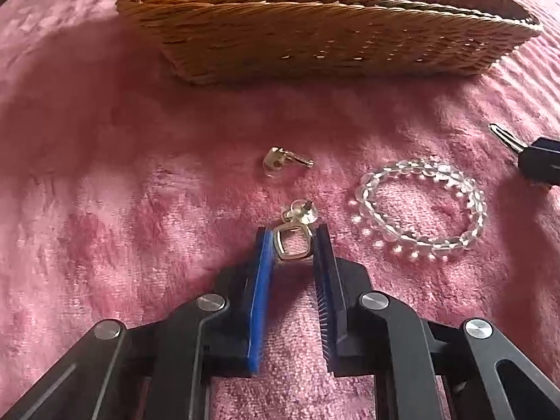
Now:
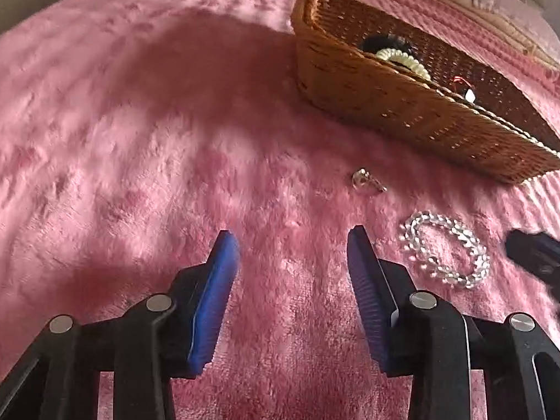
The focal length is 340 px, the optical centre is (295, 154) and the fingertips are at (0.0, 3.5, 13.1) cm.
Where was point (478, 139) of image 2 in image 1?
[416, 39]
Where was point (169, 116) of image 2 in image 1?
[31, 192]
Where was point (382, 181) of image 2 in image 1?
[305, 151]
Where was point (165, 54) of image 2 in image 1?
[22, 110]
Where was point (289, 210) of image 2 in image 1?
[190, 256]
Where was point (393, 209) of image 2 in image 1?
[333, 182]
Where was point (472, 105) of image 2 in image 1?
[392, 2]
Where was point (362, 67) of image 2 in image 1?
[216, 18]
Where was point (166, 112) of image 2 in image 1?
[27, 188]
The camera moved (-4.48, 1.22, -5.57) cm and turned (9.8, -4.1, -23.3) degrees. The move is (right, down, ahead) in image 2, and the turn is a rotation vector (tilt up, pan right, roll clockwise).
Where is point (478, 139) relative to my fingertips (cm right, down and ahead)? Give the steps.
In image 1: (416, 39)
Lens distortion: significant, but it mostly cancels in the depth
Corrected for the turn = (416, 39) rotated by (-9.8, 4.1, 23.3) degrees = (464, 158)
Shift in y = 158 - 139 = 19 px
Pixels from centre = 158 - 154 = 4 px
Depth = (focal length * move down - pixels from centre * move ahead) / shift = (340 * 1.22 - 4 * (-5.57)) / 19 = (414.8 - (-22.28)) / 19 = 437.08 / 19 = 23.0 cm
Right of the camera ≈ 13.9 cm
Down from the camera ≈ -1.2 cm
From the fingertips = (right, down, depth) - fingertips = (13.9, -1.2, 23.0) - (0.0, 3.5, 13.1) = (13.9, -4.7, 9.9) cm
Would the fingertips close on that exact spot? no
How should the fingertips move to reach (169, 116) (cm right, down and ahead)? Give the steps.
In image 1: (31, 192)
Lens distortion: too large to triangulate
Depth ≈ 19.0 cm
Right of the camera ≈ -7.4 cm
Down from the camera ≈ -2.2 cm
From the fingertips = (right, down, depth) - fingertips = (-7.4, -2.2, 19.0) - (0.0, 3.5, 13.1) = (-7.4, -5.7, 5.9) cm
Would the fingertips close on that exact spot? no
